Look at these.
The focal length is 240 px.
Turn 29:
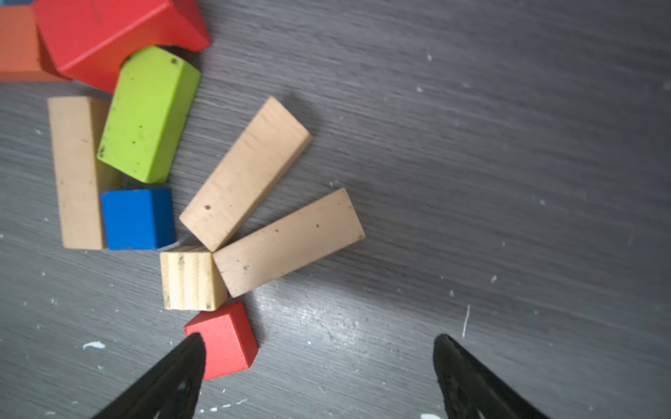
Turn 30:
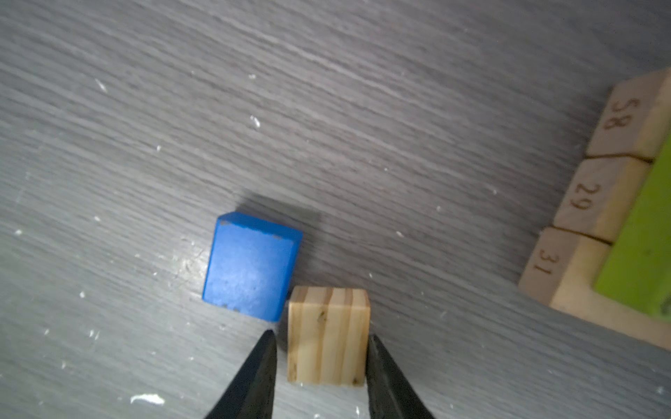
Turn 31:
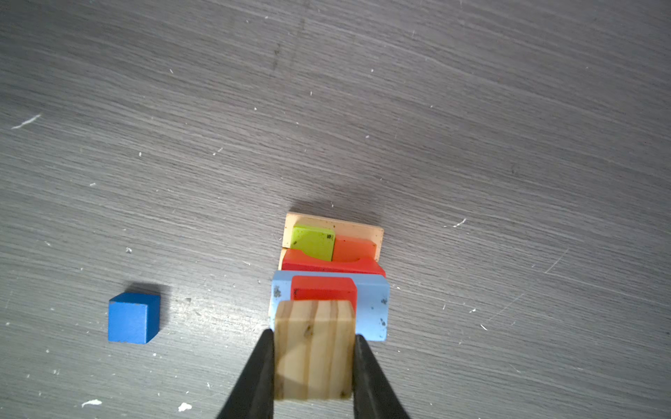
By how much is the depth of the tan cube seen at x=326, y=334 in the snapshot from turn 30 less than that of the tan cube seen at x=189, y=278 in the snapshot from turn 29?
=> 40 mm
